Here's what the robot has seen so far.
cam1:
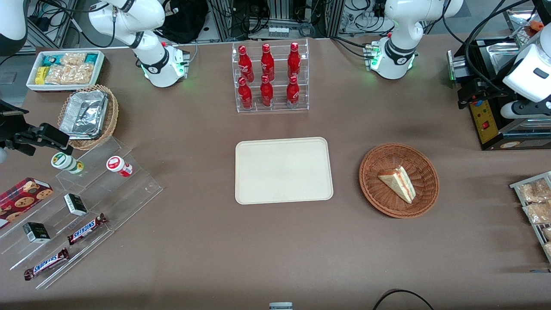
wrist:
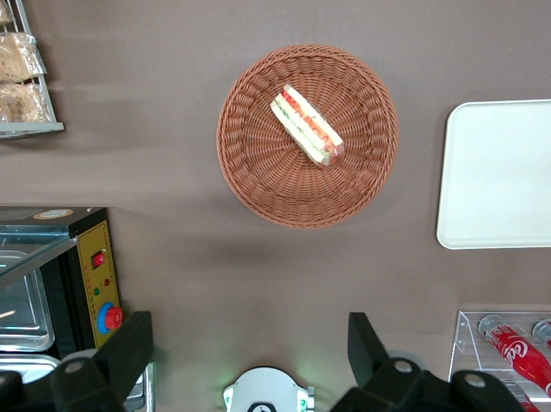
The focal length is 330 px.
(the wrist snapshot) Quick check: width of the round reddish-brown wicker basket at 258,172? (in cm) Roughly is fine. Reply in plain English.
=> The round reddish-brown wicker basket at 258,172: about 29cm.
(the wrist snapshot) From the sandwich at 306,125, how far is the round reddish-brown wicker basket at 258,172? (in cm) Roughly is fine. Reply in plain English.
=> I get 15cm.
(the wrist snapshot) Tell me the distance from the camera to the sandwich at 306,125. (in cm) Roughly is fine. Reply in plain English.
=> About 49cm.
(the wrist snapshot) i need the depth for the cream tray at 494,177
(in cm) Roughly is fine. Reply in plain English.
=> Looks like 60cm.
